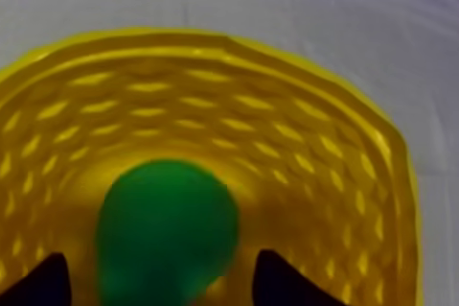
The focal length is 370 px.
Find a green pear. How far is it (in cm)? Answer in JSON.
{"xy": [166, 235], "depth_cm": 21.3}
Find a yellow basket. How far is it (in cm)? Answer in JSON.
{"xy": [160, 85], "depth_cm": 16.4}
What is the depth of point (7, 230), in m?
0.15
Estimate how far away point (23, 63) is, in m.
0.12
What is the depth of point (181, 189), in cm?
22.1
